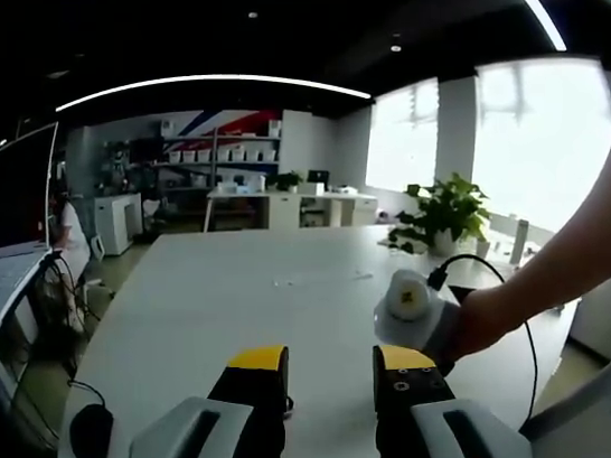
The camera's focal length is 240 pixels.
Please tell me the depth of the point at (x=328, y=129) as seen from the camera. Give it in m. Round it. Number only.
6.2

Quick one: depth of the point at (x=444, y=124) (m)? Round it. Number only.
2.7

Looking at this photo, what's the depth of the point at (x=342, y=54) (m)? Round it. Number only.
3.0

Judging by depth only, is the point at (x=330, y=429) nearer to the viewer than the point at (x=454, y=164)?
yes

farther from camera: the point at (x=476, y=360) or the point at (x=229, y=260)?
point at (x=229, y=260)

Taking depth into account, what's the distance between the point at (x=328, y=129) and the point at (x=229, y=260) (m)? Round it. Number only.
6.2

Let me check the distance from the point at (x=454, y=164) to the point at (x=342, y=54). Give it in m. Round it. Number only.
2.5

